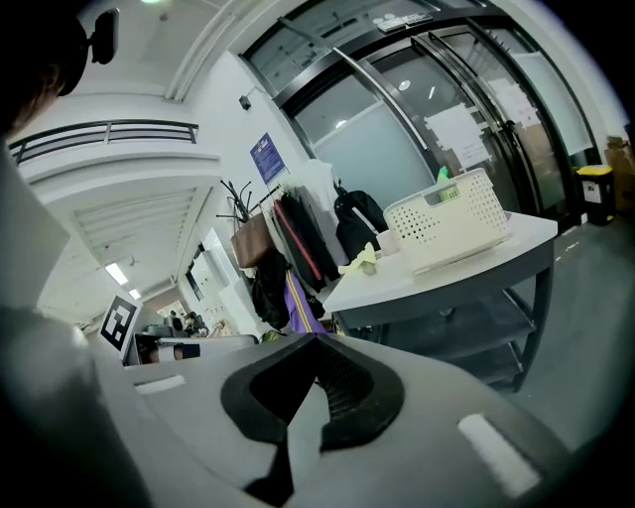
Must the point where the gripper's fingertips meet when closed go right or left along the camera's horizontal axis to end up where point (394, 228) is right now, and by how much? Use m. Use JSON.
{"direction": "right", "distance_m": 0.173}

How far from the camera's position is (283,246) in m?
1.073

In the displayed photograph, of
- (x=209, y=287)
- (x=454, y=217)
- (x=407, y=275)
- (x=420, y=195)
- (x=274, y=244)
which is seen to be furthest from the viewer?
(x=209, y=287)

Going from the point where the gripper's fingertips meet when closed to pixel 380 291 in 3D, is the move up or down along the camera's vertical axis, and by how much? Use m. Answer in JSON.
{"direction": "down", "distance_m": 0.037}

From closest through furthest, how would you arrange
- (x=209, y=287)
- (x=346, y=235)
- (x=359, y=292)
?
(x=359, y=292)
(x=346, y=235)
(x=209, y=287)

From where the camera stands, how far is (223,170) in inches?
65.12

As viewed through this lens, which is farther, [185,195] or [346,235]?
[185,195]

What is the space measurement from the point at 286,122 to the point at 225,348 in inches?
77.16

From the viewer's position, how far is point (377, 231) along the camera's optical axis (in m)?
0.858

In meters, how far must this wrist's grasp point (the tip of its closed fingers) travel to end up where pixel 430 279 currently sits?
0.343

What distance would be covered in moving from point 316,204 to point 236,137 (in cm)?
151.0

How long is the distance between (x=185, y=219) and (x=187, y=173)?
63.86 inches

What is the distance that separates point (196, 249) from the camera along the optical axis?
3227 millimetres

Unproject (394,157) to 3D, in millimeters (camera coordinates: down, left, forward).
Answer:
(-931, -713, 1139)

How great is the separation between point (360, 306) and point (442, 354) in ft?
1.277

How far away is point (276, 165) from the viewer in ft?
4.206

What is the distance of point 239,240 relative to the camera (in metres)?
1.008

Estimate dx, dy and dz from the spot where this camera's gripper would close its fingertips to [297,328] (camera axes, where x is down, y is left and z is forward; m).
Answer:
(0.450, 0.132, 0.906)

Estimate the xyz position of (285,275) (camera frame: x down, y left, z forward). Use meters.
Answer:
(0.117, 0.217, 1.022)

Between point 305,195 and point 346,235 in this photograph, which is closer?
point 346,235

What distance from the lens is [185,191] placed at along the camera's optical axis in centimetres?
182.1

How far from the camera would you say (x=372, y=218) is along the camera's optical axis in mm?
864

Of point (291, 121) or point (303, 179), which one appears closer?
point (303, 179)

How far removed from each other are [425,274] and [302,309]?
82.2 cm

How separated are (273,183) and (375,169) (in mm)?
995

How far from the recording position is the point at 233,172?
1574 millimetres

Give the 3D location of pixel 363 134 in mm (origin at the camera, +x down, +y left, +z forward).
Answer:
(-1199, -453, 1176)
